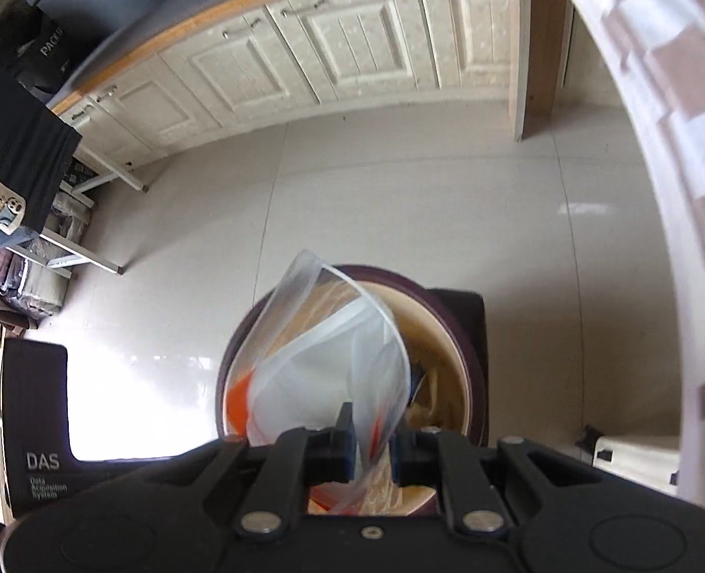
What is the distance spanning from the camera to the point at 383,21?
0.72 meters

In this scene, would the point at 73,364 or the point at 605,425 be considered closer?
the point at 605,425

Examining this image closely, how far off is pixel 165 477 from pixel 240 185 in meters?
1.13

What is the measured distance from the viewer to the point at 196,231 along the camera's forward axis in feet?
3.62

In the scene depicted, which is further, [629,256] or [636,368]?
[629,256]

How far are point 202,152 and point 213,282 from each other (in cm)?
52.4

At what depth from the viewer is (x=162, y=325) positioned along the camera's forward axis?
3.401 feet

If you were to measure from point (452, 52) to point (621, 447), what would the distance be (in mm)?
920

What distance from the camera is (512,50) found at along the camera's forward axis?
710 mm

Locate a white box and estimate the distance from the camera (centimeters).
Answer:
[637,461], 37.2 centimeters

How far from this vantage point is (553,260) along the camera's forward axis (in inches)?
29.81

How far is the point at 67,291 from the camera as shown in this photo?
4.222 feet

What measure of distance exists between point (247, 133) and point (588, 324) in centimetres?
114.1

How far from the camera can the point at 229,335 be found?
94.8 cm

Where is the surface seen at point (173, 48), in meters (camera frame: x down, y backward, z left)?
(-0.637, -0.775, 0.478)

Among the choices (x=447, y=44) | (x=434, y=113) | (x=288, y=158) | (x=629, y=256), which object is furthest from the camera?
(x=288, y=158)

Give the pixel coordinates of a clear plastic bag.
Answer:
(316, 374)

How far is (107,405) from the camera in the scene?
3.387ft

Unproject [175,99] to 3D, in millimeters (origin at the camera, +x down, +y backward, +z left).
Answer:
(-585, -978, 548)
